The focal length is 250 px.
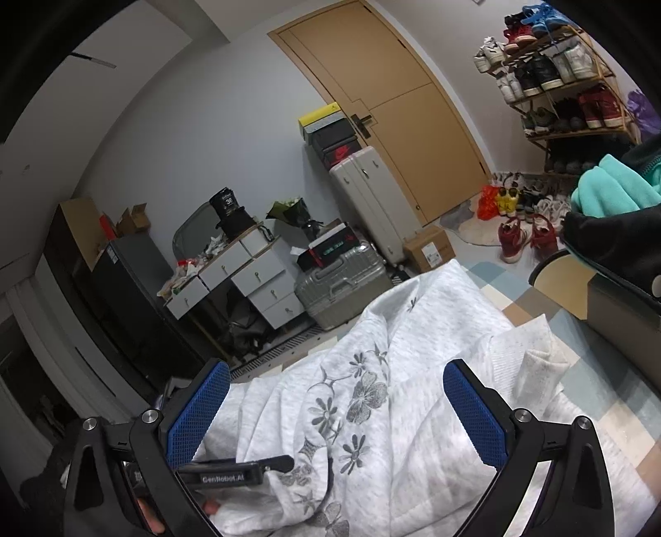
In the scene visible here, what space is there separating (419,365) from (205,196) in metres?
1.973

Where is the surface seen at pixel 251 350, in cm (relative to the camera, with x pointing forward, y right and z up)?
(175.1, -62.5, -46.4)

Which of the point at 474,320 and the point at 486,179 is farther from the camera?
the point at 486,179

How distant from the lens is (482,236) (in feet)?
4.014

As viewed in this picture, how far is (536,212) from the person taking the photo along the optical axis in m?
0.854

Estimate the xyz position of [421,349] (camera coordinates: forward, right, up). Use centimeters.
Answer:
(25.7, 8.9, -6.8)

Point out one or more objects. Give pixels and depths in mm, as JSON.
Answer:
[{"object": "garment", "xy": [364, 396], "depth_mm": 212}]

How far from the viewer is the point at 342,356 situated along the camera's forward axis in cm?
26.2

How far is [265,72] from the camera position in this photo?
52.71 inches

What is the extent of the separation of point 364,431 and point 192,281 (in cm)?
160.2

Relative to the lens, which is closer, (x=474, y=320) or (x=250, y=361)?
(x=474, y=320)

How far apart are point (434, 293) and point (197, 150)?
6.649ft

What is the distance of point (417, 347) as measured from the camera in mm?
260

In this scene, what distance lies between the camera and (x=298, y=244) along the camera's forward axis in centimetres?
172.8

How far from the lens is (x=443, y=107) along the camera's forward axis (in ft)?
4.834

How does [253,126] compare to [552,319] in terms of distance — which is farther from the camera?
[253,126]

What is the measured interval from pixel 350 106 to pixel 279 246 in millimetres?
1129

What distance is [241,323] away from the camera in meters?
1.684
